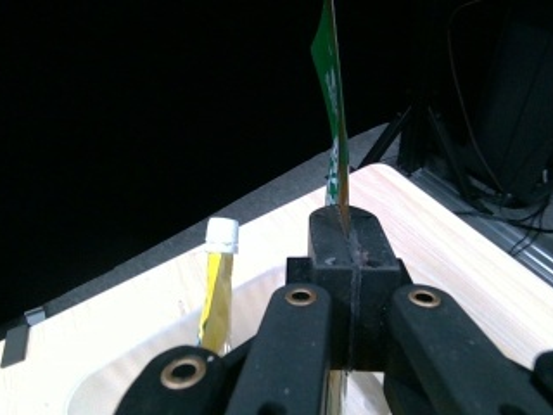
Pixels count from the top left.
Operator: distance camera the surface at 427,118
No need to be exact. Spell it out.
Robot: Fifty-three inches.
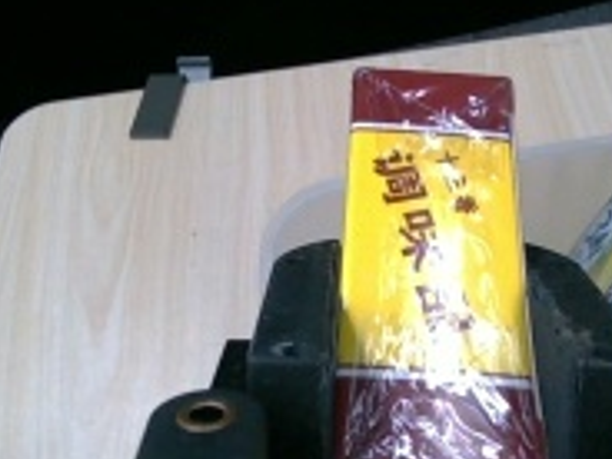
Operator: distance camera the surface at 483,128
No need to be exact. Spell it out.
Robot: Four inches.
